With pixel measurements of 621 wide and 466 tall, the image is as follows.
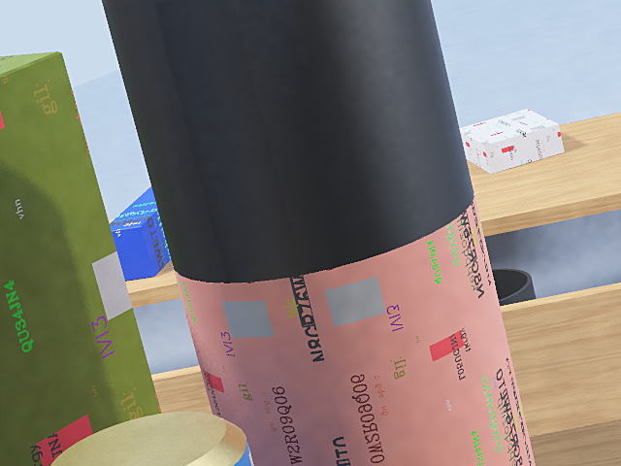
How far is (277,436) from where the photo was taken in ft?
1.76

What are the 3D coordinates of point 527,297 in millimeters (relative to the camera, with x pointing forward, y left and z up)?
(1491, -165, -49)

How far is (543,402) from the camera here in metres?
1.41

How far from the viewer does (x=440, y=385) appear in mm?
531

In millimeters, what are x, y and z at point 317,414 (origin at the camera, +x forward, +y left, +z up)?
(528, -2, -49)

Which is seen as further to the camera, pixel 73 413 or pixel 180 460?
pixel 73 413

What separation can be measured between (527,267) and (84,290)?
3.498ft

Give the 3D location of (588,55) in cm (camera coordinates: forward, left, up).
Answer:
(487.9, -69.1, 44.0)

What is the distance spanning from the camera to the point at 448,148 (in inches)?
20.93

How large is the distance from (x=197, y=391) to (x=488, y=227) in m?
0.29

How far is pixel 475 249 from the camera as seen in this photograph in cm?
54.2

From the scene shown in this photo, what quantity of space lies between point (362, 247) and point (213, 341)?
53 mm

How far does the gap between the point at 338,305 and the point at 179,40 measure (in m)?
0.08

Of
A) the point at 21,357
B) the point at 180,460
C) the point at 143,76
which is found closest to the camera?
the point at 180,460

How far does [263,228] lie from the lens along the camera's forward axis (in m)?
0.51

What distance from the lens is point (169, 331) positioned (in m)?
1.71

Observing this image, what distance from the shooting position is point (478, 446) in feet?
1.77

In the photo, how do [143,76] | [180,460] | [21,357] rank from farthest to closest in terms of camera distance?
1. [21,357]
2. [143,76]
3. [180,460]

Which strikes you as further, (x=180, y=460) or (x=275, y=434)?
(x=275, y=434)

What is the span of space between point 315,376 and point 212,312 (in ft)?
0.11

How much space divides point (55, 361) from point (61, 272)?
0.093ft

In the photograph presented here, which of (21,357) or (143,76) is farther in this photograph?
(21,357)

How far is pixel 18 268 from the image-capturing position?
608mm
